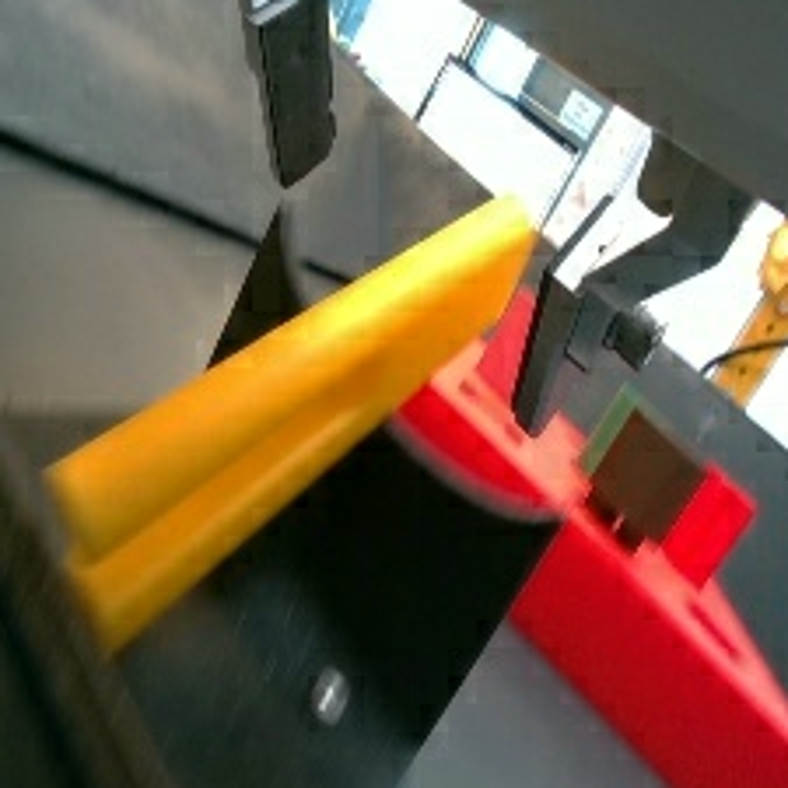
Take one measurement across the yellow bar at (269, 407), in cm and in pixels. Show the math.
Physical size ≈ 13.8 cm
Edge pixels: (70, 527), (530, 252)
Size in the image = √((530 − 70)² + (527 − 252)²) = 536 px
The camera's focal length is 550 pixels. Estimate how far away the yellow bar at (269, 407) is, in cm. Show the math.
Depth = focal length × physical size ÷ size in the image = 550 × 13.8 ÷ 536 = 14.2 cm
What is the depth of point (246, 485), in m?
0.125
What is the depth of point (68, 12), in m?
0.311
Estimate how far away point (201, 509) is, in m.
0.119
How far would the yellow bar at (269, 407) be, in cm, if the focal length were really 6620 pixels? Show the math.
Depth = focal length × physical size ÷ size in the image = 6620 × 13.8 ÷ 536 = 170.4 cm
